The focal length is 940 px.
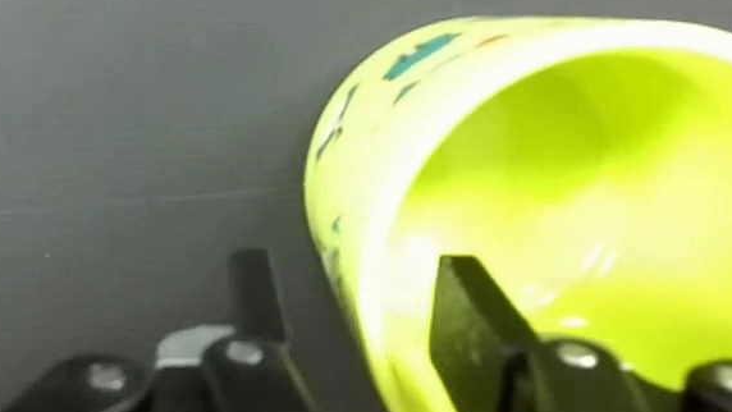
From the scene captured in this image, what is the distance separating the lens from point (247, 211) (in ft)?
0.814

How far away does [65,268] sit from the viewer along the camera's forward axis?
0.243 meters

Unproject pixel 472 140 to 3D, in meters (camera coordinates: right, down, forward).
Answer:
(0.025, -0.016, 0.242)

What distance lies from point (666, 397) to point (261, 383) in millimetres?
55

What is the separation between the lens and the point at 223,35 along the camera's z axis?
237 mm

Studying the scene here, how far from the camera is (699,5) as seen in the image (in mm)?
256

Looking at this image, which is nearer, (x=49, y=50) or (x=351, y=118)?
(x=351, y=118)

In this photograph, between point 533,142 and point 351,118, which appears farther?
point 533,142

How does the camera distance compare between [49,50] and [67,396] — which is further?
[49,50]

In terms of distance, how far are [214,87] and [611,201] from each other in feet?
0.324

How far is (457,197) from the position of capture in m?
0.245

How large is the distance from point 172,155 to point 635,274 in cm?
11.4

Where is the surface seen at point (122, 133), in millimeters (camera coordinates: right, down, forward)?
(-63, -19, 238)

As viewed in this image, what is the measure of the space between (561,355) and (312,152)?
0.378 ft

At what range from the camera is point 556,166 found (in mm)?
239

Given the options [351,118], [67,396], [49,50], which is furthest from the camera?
[49,50]

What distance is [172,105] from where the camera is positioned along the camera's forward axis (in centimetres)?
23.9

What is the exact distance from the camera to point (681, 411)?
0.430 ft

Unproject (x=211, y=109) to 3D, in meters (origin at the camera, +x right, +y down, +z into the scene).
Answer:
(-0.040, -0.025, 0.240)

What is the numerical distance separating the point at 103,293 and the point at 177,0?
81mm

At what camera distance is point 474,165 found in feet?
0.797

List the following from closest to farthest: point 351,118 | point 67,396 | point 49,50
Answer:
point 67,396 → point 351,118 → point 49,50

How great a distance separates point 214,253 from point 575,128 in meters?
0.095
